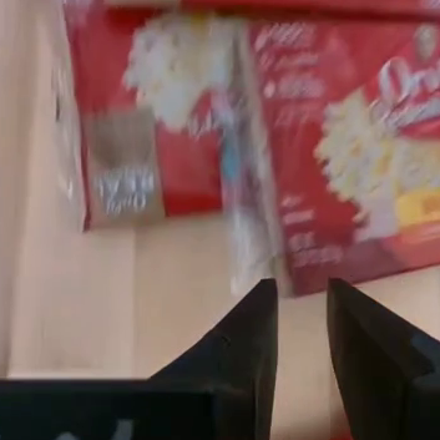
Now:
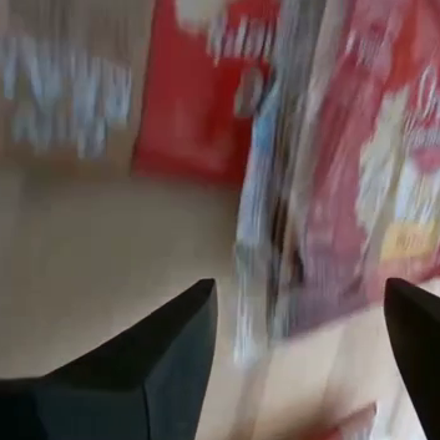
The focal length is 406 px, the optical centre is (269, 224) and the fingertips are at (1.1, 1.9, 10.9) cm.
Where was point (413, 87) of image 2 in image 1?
[369, 86]
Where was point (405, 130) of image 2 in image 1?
[376, 118]
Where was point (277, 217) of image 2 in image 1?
[260, 216]
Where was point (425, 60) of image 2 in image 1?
[380, 60]
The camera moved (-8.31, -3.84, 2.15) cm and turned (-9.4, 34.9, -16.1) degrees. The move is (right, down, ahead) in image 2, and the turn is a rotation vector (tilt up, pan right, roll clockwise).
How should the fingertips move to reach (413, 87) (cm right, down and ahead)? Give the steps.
Same point in image 1: (369, 86)
Lens distortion: small
Corrected for the turn = (369, 86) rotated by (9.4, -34.9, 16.1) degrees = (163, 4)
Shift in x = 163 − 413 = -250 px
Pixels from centre = 163 − 269 = -106 px
Depth = (focal length × move right − pixels from centre × move ahead) / shift = (406 × (-8.31) − (-106) × 2.15) / (-250) = (-3373.86 − (-227.9)) / (-250) = -3145.96 / (-250) = 12.6 cm
Right of the camera = (x − centre x) × depth / focal length = (413 − 269) × 12.6 / 406 = 4.5 cm
Down from the camera = (y − centre y) × depth / focal length = (87 − 224) × 12.6 / 406 = -4.3 cm
From the fingertips = (right, down, depth) − fingertips = (4.5, -4.3, 12.6) − (1.1, 1.9, 10.9) = (3.4, -6.2, 1.7) cm
Would closing now pinch that exact spot? no
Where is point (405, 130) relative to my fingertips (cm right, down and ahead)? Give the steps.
Same point in image 1: (376, 118)
Lens distortion: small
Corrected for the turn = (376, 118) rotated by (9.4, -34.9, 16.1) degrees = (160, 41)
Shift in x = 160 − 405 = -245 px
Pixels from centre = 160 − 269 = -109 px
Depth = (focal length × move right − pixels from centre × move ahead) / shift = (406 × (-8.31) − (-109) × 2.15) / (-245) = (-3373.86 − (-234.35)) / (-245) = -3139.51 / (-245) = 12.8 cm
Right of the camera = (x − centre x) × depth / focal length = (405 − 269) × 12.8 / 406 = 4.3 cm
Down from the camera = (y − centre y) × depth / focal length = (130 − 224) × 12.8 / 406 = -3.0 cm
From the fingertips = (right, down, depth) − fingertips = (4.3, -3.0, 12.8) − (1.1, 1.9, 10.9) = (3.2, -4.9, 1.9) cm
Would closing now pinch that exact spot? no
